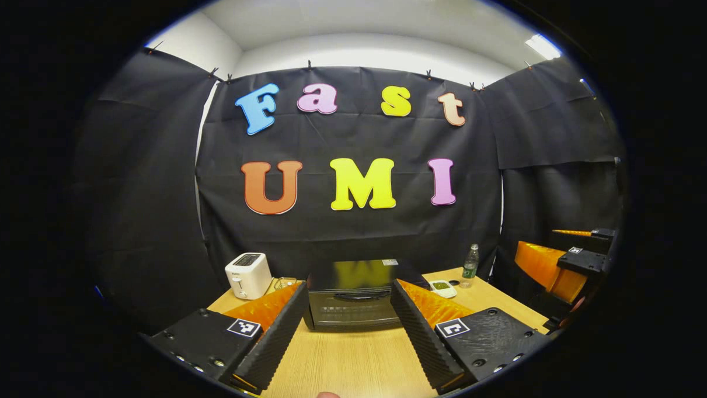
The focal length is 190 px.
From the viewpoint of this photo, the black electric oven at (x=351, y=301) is 38.4 cm away.
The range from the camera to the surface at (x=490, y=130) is 89.5 cm.
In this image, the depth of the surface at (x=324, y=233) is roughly 88.6 cm.
